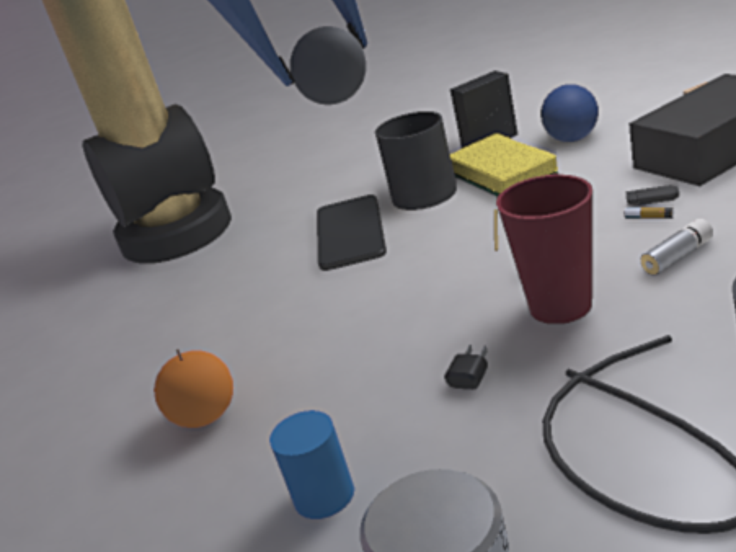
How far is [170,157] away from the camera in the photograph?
3.095 feet

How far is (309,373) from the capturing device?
2.327 ft

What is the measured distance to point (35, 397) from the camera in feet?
2.568

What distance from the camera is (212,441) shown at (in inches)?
25.99

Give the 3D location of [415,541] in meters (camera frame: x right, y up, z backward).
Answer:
(0.027, -0.151, -0.477)

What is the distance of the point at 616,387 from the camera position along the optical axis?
592 millimetres

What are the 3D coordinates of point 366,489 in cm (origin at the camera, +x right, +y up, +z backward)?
(-0.1, -14.5, -57.3)

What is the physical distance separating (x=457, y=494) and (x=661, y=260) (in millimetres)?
311

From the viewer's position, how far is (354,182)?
41.06 inches

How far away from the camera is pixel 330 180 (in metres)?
1.067

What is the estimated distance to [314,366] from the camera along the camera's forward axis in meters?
0.716

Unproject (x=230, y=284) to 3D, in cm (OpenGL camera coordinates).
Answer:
(-14.4, -0.9, -88.4)

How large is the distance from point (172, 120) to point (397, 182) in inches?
10.55

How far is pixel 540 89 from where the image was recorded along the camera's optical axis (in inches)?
46.05

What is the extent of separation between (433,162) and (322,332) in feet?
0.830
